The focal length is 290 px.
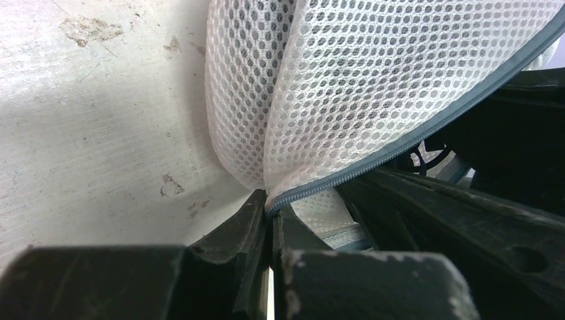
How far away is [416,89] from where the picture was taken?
10.7cm

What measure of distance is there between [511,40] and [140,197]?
0.578ft

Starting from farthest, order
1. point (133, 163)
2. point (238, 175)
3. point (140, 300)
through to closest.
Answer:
point (238, 175) → point (133, 163) → point (140, 300)

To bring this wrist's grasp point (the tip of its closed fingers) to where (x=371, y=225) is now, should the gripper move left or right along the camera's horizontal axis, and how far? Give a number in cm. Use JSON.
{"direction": "right", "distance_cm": 4.8}

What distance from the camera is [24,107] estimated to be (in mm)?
111

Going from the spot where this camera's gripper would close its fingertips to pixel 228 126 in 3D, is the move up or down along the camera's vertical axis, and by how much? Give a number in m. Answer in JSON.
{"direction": "up", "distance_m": 0.036}

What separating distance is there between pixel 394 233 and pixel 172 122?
12.1 centimetres

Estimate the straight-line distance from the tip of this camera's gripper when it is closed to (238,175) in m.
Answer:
0.027

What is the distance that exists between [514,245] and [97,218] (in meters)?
0.163

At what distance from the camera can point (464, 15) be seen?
107 millimetres

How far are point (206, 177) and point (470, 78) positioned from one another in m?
0.137

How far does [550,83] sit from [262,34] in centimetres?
12.6

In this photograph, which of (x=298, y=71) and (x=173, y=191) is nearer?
(x=298, y=71)

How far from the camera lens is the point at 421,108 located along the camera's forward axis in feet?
0.350

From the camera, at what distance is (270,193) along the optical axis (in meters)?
0.121

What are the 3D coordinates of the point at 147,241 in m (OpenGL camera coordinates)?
(-0.070, -0.041, -0.151)

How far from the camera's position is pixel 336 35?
0.349 feet

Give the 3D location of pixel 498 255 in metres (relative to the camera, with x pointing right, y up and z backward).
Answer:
(0.066, -0.028, -0.086)

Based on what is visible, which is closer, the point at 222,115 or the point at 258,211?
the point at 258,211

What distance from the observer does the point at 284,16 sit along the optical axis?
0.112 meters

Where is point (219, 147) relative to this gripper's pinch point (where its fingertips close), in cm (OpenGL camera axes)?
(-2.8, 2.6, -0.5)

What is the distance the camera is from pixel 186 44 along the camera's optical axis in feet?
0.492

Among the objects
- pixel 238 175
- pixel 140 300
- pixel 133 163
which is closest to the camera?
pixel 140 300

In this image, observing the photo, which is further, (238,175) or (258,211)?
(238,175)

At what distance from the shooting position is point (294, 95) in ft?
0.374

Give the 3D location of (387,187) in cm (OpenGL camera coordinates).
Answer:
(4.4, -1.0, -11.9)

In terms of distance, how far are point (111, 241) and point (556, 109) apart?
0.211m
